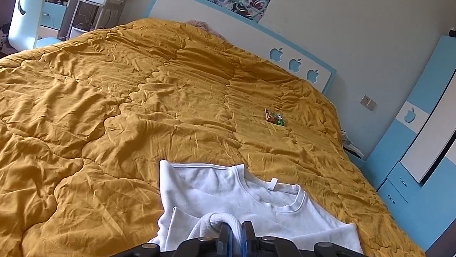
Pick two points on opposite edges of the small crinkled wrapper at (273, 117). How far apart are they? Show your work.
Real size ≈ 11.1 cm
Endpoints: (264, 114), (285, 122)
Size in pixels = √((285 - 264)² + (122 - 114)²) = 22 px
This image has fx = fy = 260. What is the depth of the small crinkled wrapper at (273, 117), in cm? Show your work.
Distance = focal length · real size / size in pixels = 260 · 11.1 / 22 = 131.2 cm
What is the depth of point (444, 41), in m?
1.713
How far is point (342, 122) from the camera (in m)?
2.233
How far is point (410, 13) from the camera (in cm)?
169.1
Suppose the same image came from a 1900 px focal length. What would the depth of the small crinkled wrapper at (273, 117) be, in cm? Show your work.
Distance = focal length · real size / size in pixels = 1900 · 11.1 / 22 = 958.6 cm
